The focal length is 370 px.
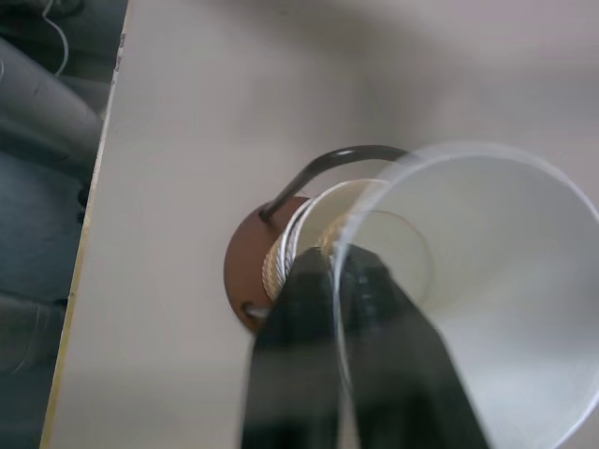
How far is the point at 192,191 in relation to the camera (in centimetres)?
26.3

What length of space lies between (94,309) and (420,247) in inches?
8.01

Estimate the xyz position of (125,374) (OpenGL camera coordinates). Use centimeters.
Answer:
(-10.6, -9.5, -23.1)

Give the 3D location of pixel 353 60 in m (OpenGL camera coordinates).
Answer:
(0.051, 0.142, -0.319)

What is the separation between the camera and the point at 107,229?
24.5 centimetres

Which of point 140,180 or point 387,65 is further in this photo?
point 387,65

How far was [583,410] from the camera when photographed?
0.088 m

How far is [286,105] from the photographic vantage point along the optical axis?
0.295m

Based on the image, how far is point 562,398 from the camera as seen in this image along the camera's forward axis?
0.088 metres

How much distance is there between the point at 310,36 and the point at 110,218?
21.7cm

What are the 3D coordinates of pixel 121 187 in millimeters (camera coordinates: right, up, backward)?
(-120, 25, -254)

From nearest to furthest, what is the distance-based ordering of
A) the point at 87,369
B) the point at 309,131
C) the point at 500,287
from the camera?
the point at 500,287 → the point at 87,369 → the point at 309,131

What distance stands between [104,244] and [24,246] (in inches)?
30.34

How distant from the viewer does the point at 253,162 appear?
0.278m

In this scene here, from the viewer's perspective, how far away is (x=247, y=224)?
0.264 metres

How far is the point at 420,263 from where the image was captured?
148mm

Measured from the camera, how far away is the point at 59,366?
22.3cm

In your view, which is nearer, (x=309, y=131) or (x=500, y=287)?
(x=500, y=287)

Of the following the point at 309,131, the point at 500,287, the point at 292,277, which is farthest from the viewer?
the point at 309,131

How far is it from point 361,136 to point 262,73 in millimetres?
95

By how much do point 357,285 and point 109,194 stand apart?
0.229 m

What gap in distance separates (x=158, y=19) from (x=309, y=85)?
0.420ft

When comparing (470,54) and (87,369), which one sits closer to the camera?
(87,369)
